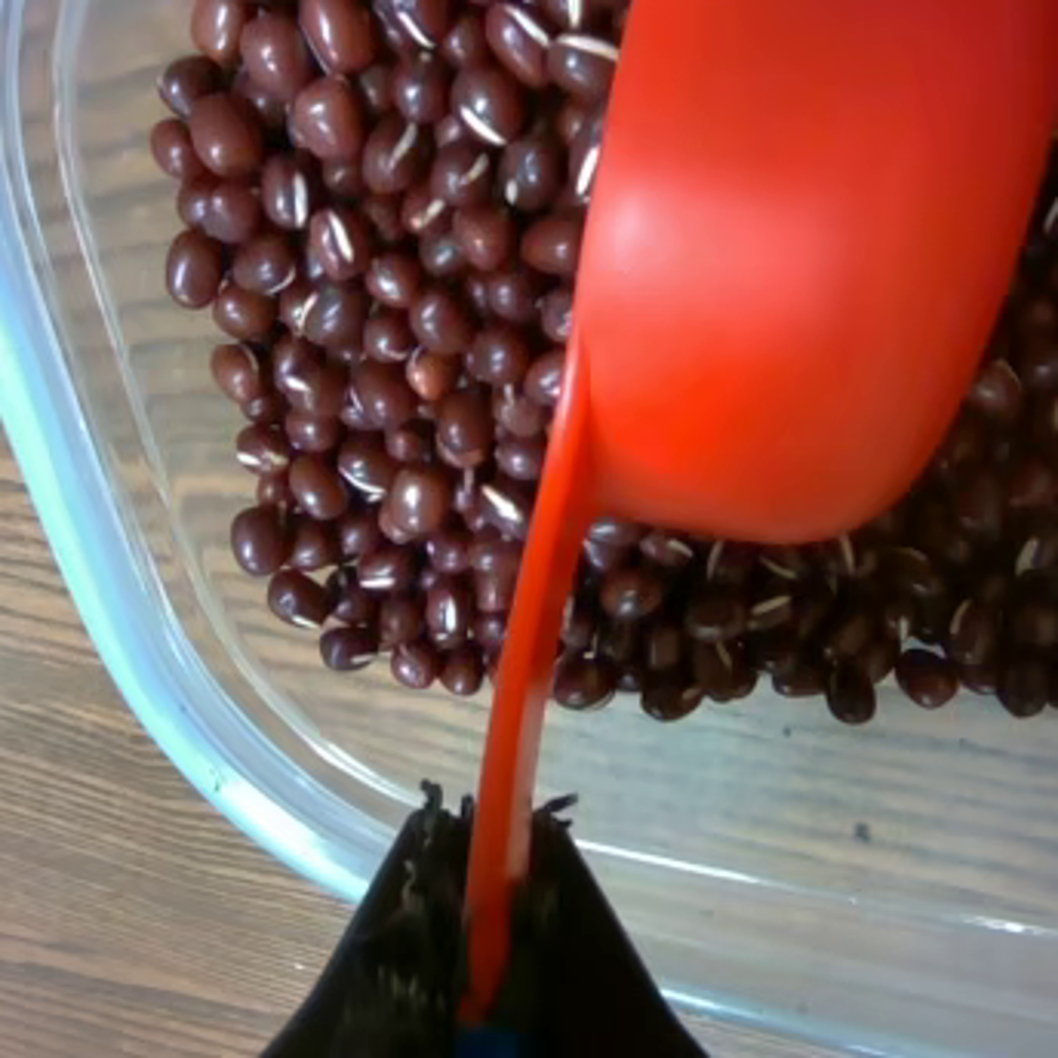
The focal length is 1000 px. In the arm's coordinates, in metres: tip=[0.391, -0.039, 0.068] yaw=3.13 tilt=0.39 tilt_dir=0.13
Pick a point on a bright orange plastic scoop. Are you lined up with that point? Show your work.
Bright orange plastic scoop: pixel (841, 75)
Where the gripper would land: (601, 687)
Offset right in the image ≈ 0.019 m
Offset up in the image ≈ 0.068 m
Image right, in the arm's axes = (cos(yaw), sin(yaw)) = (cos(3.13), sin(3.13)) = (-1.000, 0.012)
Image up, in the arm's axes = (-sin(yaw), cos(yaw)) = (-0.012, -1.000)
Move = offset right · image right + offset up · image up = 0.019 · (-1.000, 0.012) + 0.068 · (-0.012, -1.000) = (-0.020, -0.068) m
Target = tip + move = (0.391, -0.039) + (-0.020, -0.068) = (0.371, -0.107) m
Length of the move = √((-0.020)² + (-0.068)²) = 0.071 m
Lined up (within 0.02 m)? 0.071 ≥ 0.02, so no
